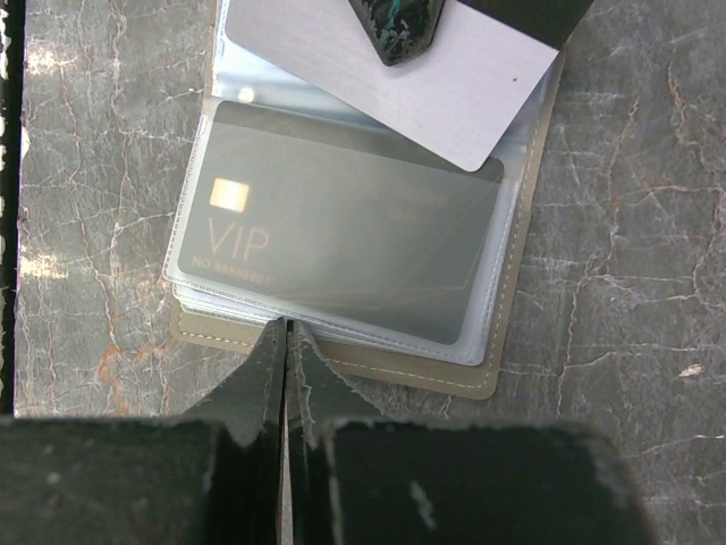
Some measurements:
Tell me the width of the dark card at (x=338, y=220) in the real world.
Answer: In reality, the dark card at (x=338, y=220) is 53 millimetres wide.
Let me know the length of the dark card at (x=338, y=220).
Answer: The length of the dark card at (x=338, y=220) is about 84 millimetres.
